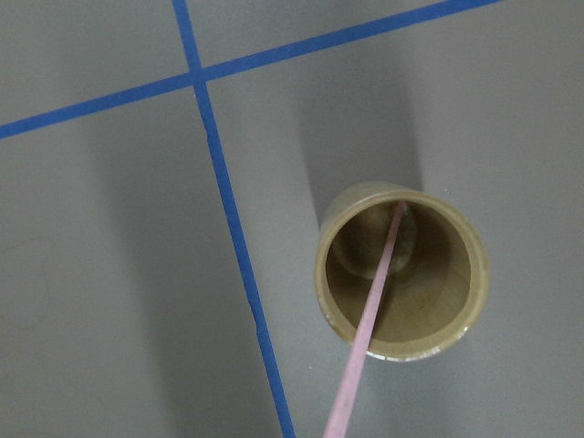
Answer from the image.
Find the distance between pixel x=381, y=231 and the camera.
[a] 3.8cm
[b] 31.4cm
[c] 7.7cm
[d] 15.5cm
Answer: [b] 31.4cm
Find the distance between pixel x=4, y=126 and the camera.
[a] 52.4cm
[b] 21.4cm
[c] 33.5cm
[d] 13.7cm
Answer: [c] 33.5cm
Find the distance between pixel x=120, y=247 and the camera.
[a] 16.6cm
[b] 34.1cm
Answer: [b] 34.1cm
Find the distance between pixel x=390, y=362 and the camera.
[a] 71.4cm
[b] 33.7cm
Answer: [b] 33.7cm
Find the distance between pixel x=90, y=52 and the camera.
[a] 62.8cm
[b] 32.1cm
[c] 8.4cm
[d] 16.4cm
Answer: [b] 32.1cm
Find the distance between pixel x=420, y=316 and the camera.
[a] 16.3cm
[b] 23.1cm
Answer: [b] 23.1cm
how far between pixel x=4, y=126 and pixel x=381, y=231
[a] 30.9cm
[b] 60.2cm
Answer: [a] 30.9cm
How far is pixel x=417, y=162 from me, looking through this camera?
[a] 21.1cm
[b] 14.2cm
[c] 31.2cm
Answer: [c] 31.2cm
